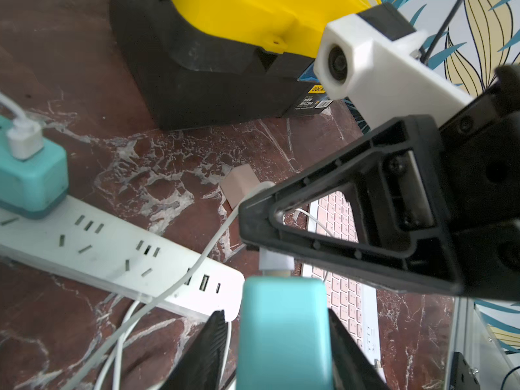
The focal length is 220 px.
Question: What left-right and up-down translation of the end effector aligns it with the teal charger located at column 26, row 187, leaving depth alone?
Answer: 0.129 meters left / 0.039 meters up

Question: What depth does the camera see the teal charger located at column 26, row 187 at?
Answer: 0.114 meters

Question: How far ahead along the tool axis is the white power strip located at column 81, row 244 from the TCP?
Answer: 0.054 meters

Question: For alignment with the white power strip located at column 81, row 244, is a left correction of the hand required? (yes/no)
Answer: yes

